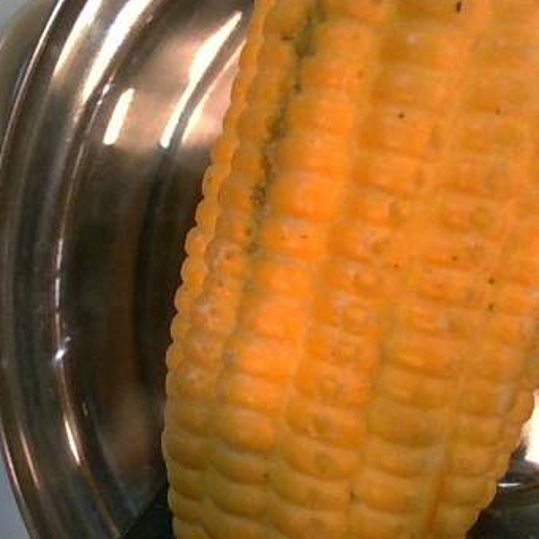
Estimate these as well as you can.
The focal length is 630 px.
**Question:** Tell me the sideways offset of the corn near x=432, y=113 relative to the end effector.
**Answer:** right by 1.0 centimeters

